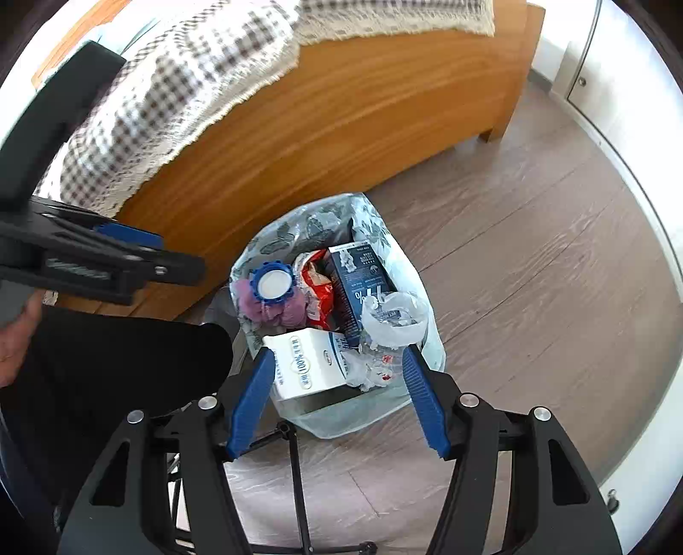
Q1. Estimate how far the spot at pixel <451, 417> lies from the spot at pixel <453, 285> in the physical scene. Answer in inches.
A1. 17.9

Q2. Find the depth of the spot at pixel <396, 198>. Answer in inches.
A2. 21.4

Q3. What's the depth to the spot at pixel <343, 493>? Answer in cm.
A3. 41.4

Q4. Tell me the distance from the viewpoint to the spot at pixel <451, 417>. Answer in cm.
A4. 6.9

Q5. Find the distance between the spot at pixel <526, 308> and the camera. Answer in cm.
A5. 43.7

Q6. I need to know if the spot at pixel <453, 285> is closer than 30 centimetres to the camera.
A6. no

